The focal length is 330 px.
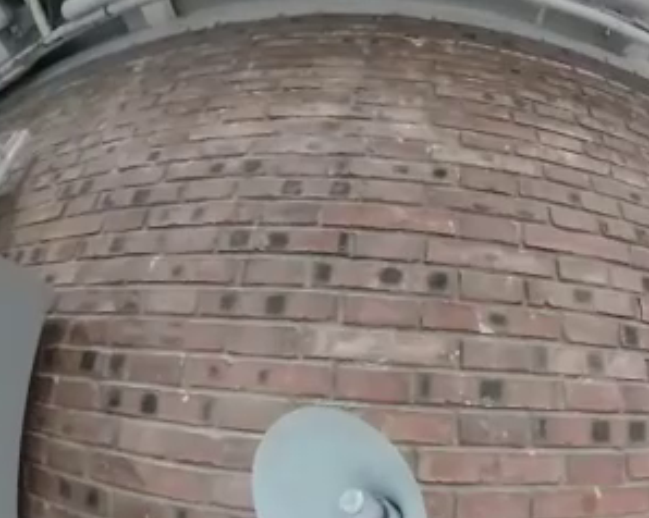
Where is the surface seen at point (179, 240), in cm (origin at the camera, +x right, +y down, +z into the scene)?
(-27.1, -4.3, 64.7)

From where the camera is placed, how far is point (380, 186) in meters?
0.639

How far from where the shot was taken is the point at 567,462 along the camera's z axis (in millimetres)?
331

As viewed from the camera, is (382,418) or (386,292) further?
(386,292)

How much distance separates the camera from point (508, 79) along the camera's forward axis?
807 mm

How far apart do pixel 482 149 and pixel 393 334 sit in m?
0.457

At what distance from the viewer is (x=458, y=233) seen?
22.13 inches

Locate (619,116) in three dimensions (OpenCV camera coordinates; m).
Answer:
(0.774, -0.482, 0.725)

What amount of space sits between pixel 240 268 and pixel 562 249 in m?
0.578

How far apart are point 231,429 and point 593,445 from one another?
56.9 centimetres

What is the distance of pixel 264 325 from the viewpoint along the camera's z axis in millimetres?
527

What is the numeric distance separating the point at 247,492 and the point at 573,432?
1.676ft

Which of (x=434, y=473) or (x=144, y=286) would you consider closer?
(x=434, y=473)

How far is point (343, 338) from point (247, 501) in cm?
28.2

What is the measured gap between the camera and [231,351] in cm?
51.4

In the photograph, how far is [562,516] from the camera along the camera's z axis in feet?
0.947

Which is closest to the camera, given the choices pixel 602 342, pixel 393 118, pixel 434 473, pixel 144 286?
pixel 434 473

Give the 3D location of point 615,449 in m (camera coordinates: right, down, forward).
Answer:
(0.451, 0.272, 0.321)

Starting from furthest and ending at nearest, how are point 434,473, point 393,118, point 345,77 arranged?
point 345,77 → point 393,118 → point 434,473

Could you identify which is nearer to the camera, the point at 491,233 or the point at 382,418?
the point at 382,418

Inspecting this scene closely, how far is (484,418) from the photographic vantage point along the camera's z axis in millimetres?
393

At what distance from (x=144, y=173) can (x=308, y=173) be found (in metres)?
0.384

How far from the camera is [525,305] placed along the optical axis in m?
0.477
